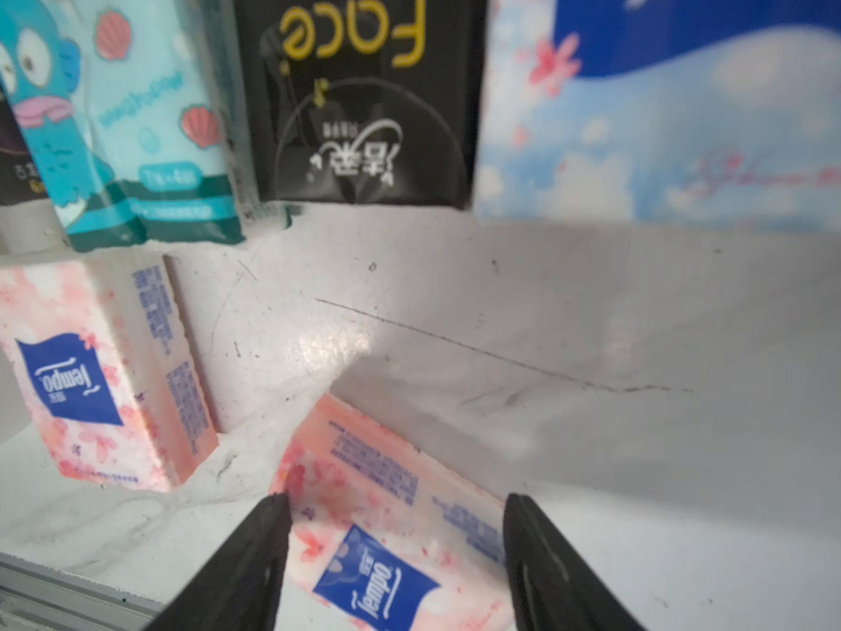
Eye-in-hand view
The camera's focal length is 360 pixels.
Question: The pink tissue pack near 82,314: how far above or below the gripper axis, as the wrist camera sees it? (in meters)
Answer: up by 0.043

Question: To center the gripper on the pink tissue pack near 82,314, go left or right?
Answer: left

Question: Estimate how much forward motion is left before the fingertips draw even with the pink tissue pack near 82,314. (in meters)
Answer: 0.025

